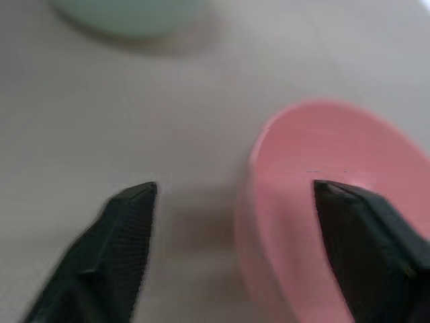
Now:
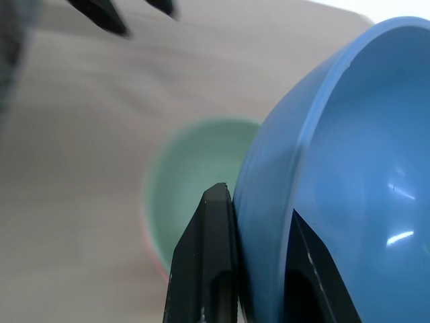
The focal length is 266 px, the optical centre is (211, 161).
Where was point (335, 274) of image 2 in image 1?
on the gripper
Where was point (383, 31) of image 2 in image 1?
moved
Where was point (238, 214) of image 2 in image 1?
on the gripper
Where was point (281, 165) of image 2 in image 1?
moved
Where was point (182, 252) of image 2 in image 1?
on the gripper
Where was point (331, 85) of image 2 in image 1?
moved
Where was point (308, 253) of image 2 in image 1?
on the gripper
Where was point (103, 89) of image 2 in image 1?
out of view
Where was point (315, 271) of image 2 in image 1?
on the gripper
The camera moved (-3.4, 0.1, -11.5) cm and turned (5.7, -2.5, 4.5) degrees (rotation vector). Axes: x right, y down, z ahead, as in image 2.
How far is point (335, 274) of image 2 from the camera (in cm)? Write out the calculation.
Same point in image 1: it moves with the camera, so can't triangulate
Depth ≈ 6.0 cm
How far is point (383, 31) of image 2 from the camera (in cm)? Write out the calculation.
Same point in image 1: it moved, so can't triangulate
Depth ≈ 6.6 cm
